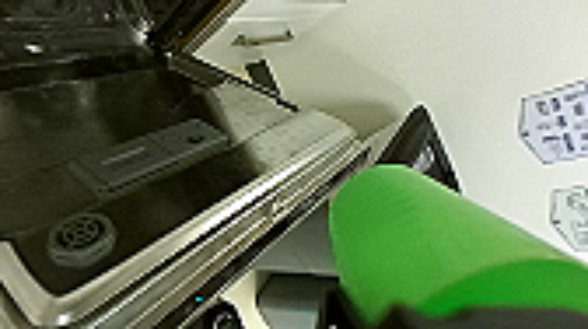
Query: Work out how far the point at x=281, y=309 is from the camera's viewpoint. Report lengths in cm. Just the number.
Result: 117.3
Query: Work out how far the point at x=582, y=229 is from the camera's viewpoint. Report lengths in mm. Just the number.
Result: 941
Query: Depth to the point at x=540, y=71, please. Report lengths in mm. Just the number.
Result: 814
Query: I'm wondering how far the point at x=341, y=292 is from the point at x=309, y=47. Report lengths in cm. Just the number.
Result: 110.1
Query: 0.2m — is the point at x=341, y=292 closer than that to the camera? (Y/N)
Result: Y.
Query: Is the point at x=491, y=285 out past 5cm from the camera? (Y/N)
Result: Y.
